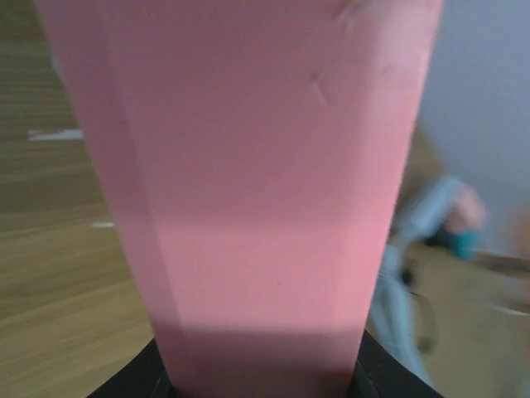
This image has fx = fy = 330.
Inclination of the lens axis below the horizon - 49°
